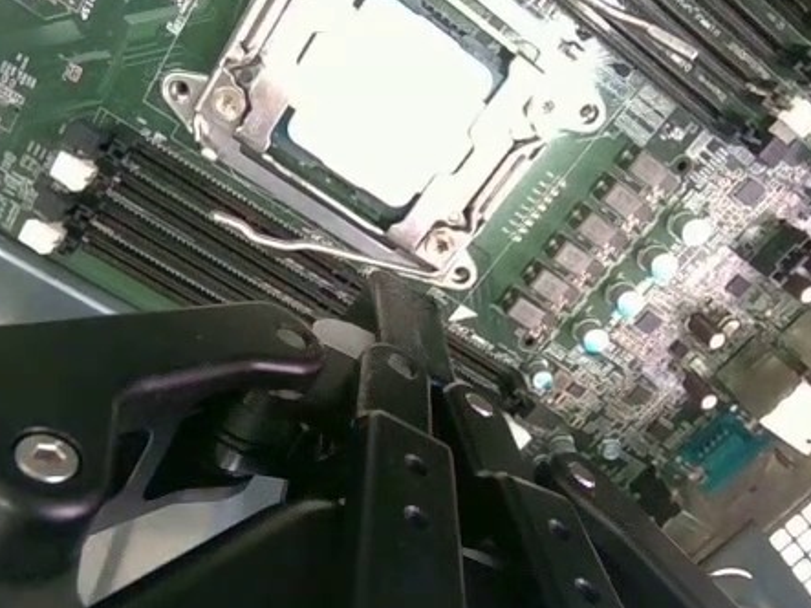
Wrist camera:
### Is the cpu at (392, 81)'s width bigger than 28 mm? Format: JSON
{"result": true}

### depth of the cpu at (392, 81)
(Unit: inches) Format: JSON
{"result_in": 7.3}

